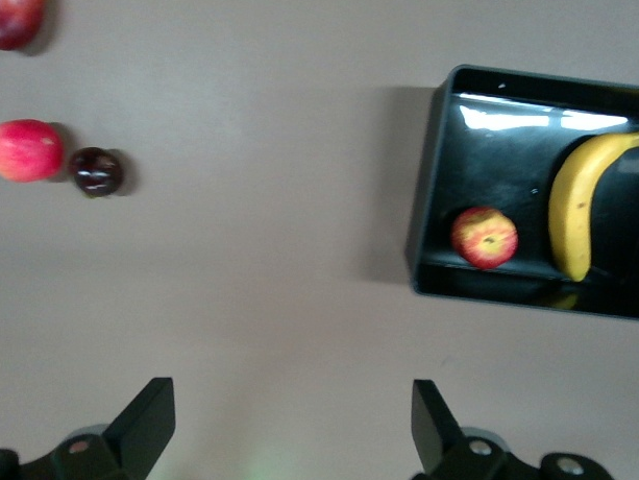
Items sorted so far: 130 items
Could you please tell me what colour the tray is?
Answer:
The tray is black.
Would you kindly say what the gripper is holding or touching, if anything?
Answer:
Nothing at all
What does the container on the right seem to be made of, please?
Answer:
Shiny plastic, it seems
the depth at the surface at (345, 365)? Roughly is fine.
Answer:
about 58 cm
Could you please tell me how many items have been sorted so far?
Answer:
So far, 130 items have been sorted.
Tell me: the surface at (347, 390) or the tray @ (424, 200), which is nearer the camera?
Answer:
the tray @ (424, 200)
